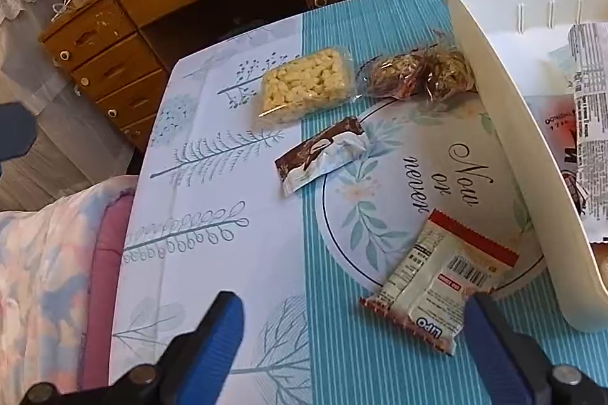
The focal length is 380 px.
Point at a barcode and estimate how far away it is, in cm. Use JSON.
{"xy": [458, 266], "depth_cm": 24.1}
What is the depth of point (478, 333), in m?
0.103
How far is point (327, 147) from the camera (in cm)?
31.1
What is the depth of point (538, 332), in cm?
21.6
